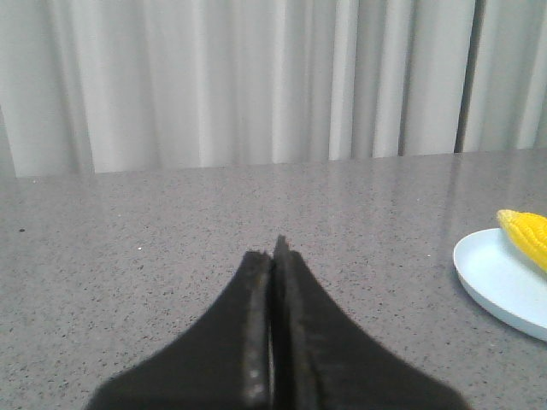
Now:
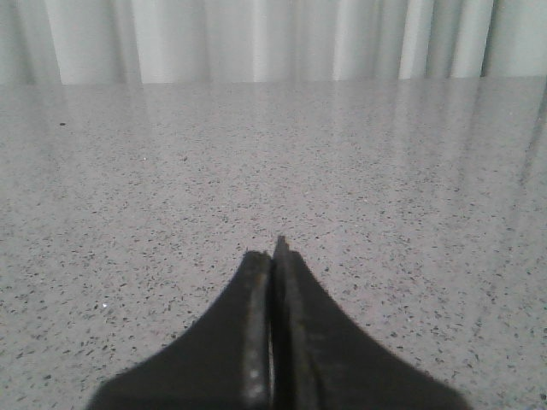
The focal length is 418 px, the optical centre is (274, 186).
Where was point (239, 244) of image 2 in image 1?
hidden
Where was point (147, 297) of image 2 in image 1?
out of view
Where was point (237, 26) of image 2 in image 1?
[184, 121]
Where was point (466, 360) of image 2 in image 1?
out of view
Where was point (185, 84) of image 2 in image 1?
[136, 172]
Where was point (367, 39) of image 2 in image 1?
[300, 129]
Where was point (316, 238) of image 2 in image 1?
hidden
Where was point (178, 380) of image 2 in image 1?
on the gripper
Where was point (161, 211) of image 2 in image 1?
[120, 331]
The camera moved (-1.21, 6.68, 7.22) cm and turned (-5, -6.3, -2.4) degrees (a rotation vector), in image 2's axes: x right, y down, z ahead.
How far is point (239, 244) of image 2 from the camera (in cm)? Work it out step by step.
In image 1: hidden, so can't triangulate
Depth ~ 26.5 cm
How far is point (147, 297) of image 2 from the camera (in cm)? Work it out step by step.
In image 1: out of view, so can't triangulate
Depth ~ 22.2 cm
